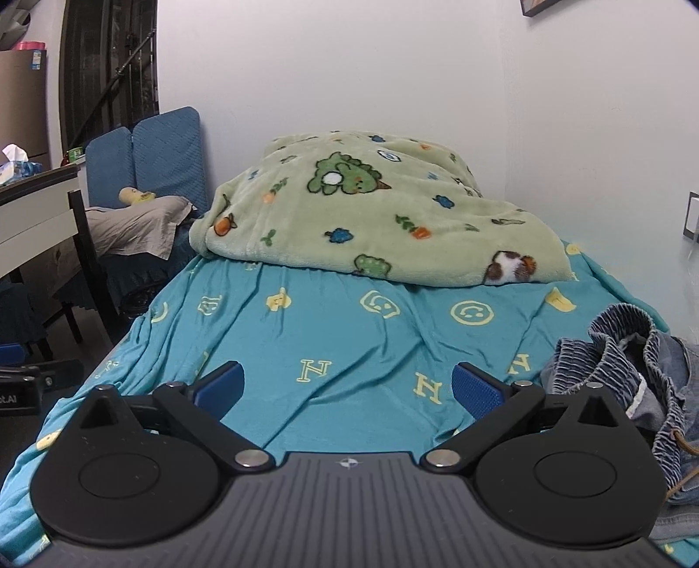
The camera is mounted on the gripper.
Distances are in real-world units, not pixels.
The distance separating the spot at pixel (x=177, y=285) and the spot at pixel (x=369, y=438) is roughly 52 cm.
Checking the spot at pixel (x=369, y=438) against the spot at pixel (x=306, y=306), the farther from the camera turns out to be the spot at pixel (x=306, y=306).
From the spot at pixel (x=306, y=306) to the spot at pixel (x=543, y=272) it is 43 cm.
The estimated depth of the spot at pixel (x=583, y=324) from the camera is 42 cm.
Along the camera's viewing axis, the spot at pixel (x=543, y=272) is 53 cm out.
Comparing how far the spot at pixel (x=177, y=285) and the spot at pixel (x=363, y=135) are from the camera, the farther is the spot at pixel (x=363, y=135).
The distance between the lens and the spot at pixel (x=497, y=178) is 119 cm.
